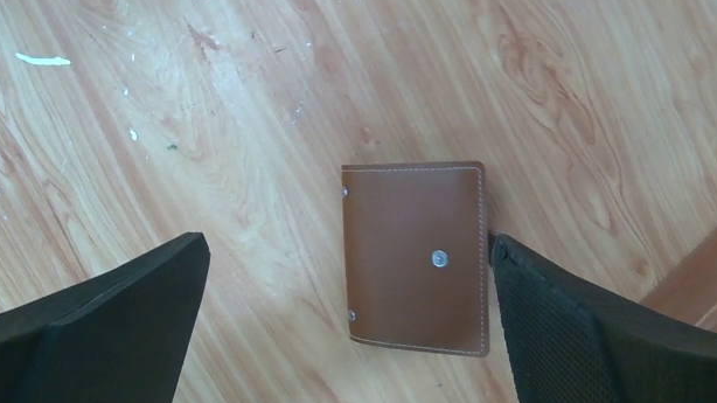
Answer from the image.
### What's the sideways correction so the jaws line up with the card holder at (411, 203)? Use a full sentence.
I need to move sideways to line up with the card holder at (411, 203), and the move is 3.1 centimetres to the right.

